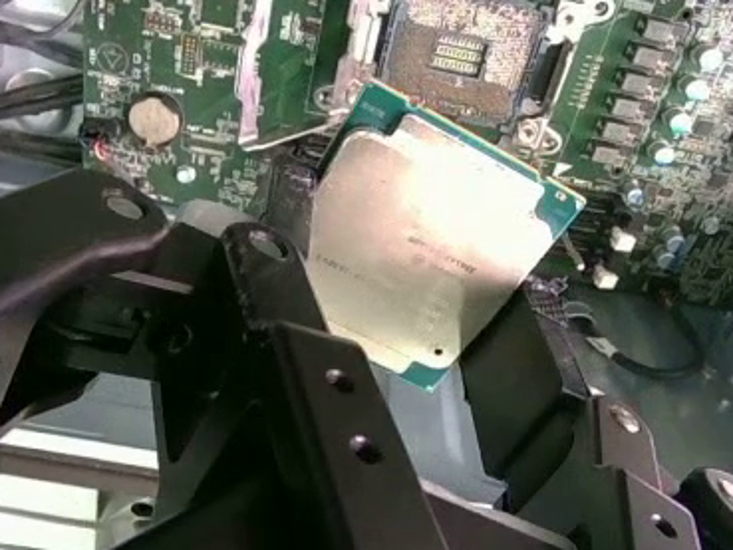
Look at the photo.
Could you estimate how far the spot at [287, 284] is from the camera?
10.7 cm.

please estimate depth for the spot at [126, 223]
10.3 cm.

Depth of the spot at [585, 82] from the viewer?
31.1 cm.

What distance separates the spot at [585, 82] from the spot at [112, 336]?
25.3 cm.

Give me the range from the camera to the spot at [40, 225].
9.3 cm.

